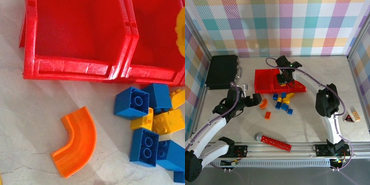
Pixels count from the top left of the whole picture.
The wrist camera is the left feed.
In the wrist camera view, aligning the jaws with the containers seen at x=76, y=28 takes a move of 34mm left and 44mm up.
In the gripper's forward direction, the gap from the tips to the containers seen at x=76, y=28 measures 251mm.
